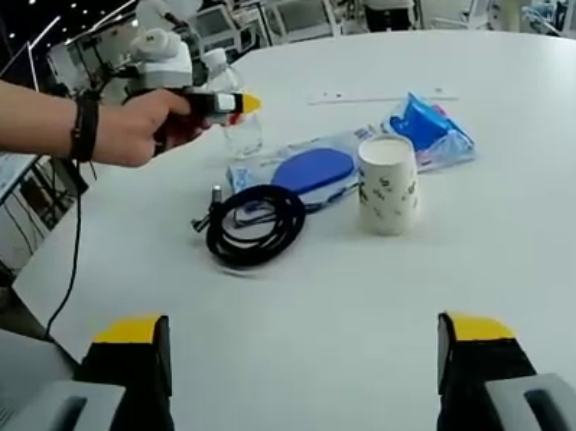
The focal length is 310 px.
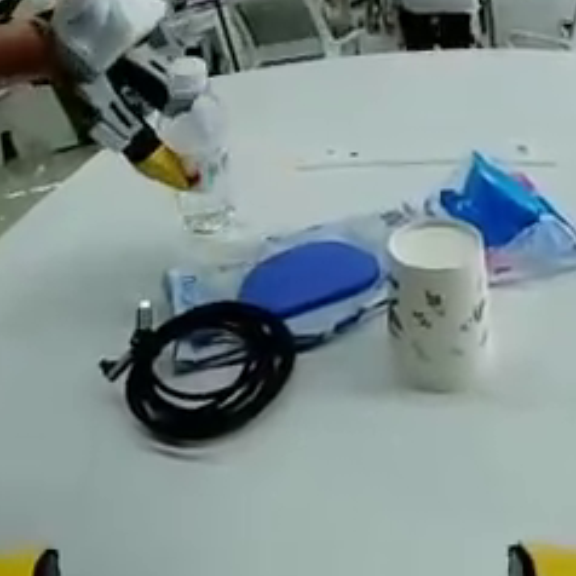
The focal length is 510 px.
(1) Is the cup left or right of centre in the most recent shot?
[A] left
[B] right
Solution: [B]
